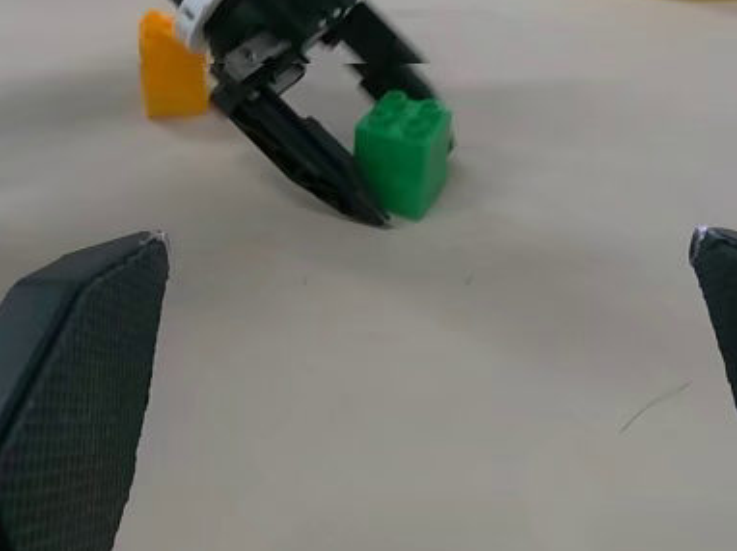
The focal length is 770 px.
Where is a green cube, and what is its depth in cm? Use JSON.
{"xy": [400, 133], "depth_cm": 28.7}
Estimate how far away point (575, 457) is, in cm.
21.1
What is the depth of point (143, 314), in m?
0.088
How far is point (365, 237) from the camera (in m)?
0.292
